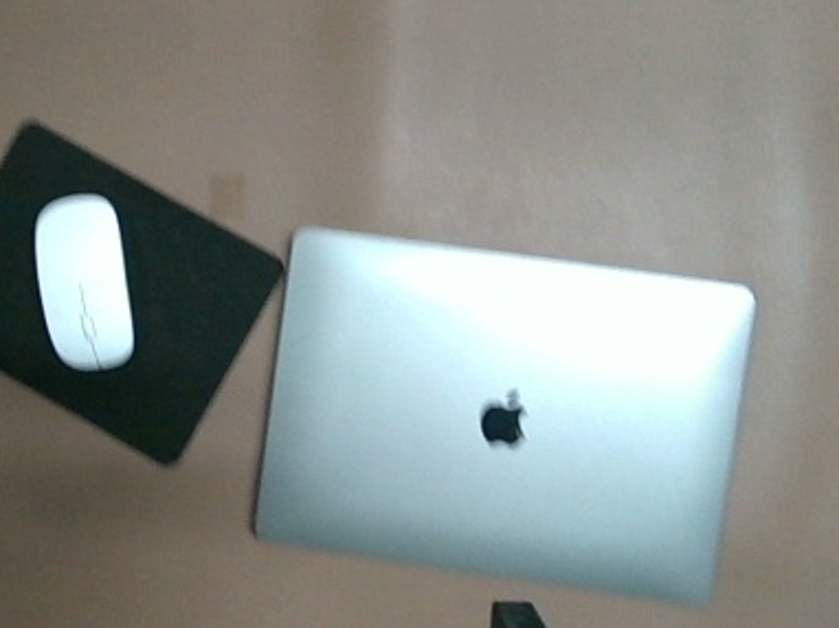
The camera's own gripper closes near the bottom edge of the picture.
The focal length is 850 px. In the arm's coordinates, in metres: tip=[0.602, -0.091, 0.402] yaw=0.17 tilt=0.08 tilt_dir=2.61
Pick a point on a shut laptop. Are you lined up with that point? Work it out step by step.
Shut laptop: pixel (510, 416)
Spot straight below the gripper: (323, 373)
Error right in the picture ≈ 0.122 m
Error up in the picture ≈ -0.031 m
Picture right, in the arm's axes = (cos(yaw), sin(yaw)) = (cos(0.17), sin(0.17)) = (0.986, 0.169)
Picture up, in the arm's axes = (-sin(yaw), cos(yaw)) = (-0.169, 0.986)
Move = error right × picture right + error up × picture up = 0.122 × (0.986, 0.169) + (-0.031) × (-0.169, 0.986) = (0.126, -0.010) m
New position = tip + move = (0.602, -0.091) + (0.126, -0.010) = (0.728, -0.101) m
Distance to move = √(0.126² + (-0.010)²) = 0.126 m
Lined up (within 0.02 m)? 0.126 ≥ 0.02, so no
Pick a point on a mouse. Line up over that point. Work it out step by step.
Mouse: pixel (82, 279)
Spot straight below the gripper: (323, 373)
Error right in the picture ≈ -0.156 m
Error up in the picture ≈ 0.065 m
Picture right, in the arm's axes = (cos(yaw), sin(yaw)) = (cos(0.17), sin(0.17)) = (0.986, 0.169)
Picture up, in the arm's axes = (-sin(yaw), cos(yaw)) = (-0.169, 0.986)
Move = error right × picture right + error up × picture up = -0.156 × (0.986, 0.169) + 0.065 × (-0.169, 0.986) = (-0.165, 0.038) m
New position = tip + move = (0.602, -0.091) + (-0.165, 0.038) = (0.437, -0.053) m
Distance to move = √((-0.165)² + 0.038²) = 0.169 m
Already lined up (within 0.02 m)? 0.169 ≥ 0.02, so no
